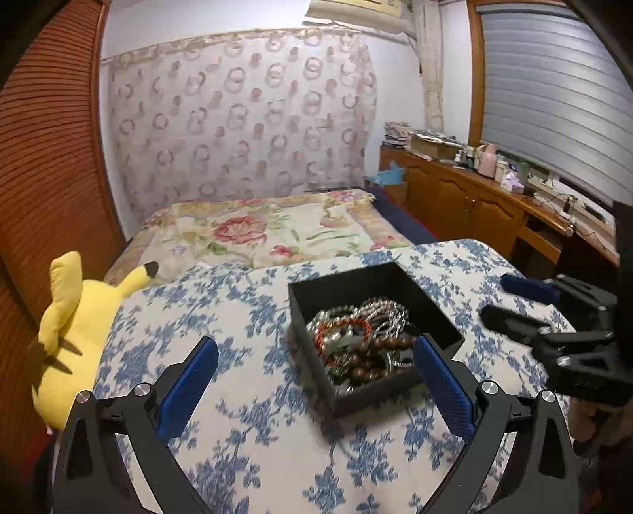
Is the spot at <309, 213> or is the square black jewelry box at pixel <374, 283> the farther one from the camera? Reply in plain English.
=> That would be the spot at <309, 213>.
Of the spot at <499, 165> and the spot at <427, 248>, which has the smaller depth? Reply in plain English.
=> The closer one is the spot at <427, 248>.
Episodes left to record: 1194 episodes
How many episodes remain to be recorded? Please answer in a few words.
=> 1194 episodes
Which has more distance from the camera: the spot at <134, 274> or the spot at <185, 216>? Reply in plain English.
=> Farther: the spot at <185, 216>
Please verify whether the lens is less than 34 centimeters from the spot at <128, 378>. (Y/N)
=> Y.
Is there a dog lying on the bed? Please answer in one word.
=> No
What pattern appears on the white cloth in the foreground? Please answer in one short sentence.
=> The cloth bears a blue floral pattern.
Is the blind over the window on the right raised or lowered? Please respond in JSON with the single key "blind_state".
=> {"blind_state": "lowered"}
